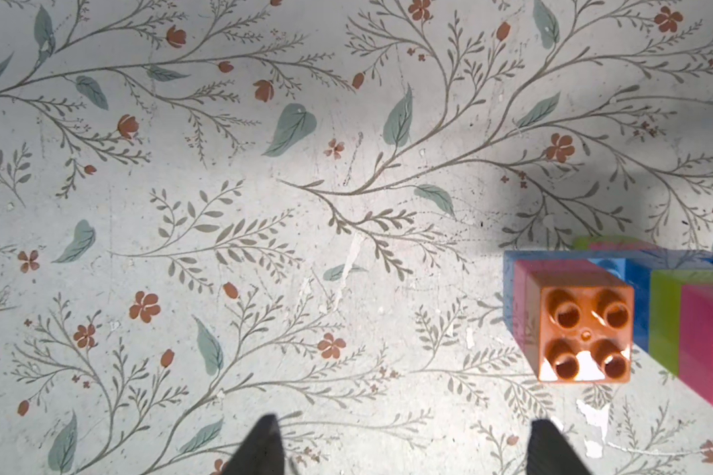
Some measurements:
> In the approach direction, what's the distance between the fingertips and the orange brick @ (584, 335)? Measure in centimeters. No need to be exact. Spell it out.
Five centimetres
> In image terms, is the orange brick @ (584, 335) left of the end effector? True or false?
False
